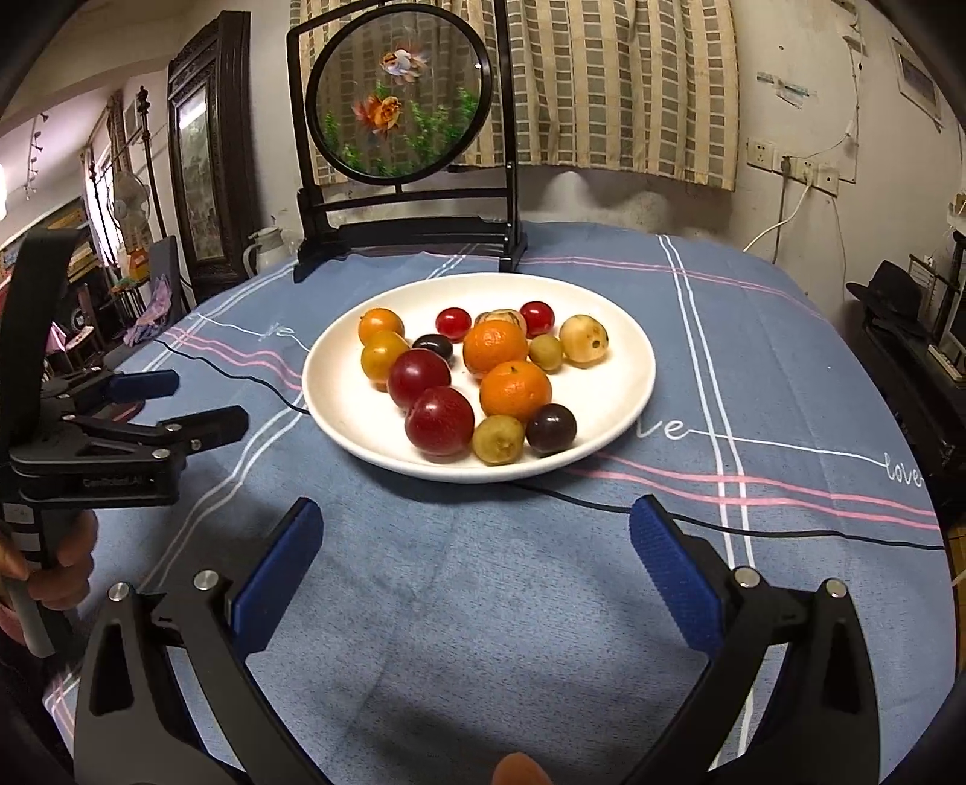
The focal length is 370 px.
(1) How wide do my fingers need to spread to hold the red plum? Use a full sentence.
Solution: A gripper closing on the red plum needs an opening of about 4.0 cm.
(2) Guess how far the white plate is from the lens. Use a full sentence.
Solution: Seen from the camera, the white plate lies at a depth of 23.4 cm.
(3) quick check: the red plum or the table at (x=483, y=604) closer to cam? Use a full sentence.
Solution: Comparing the red plum with the table, the nearer to the camera is the table.
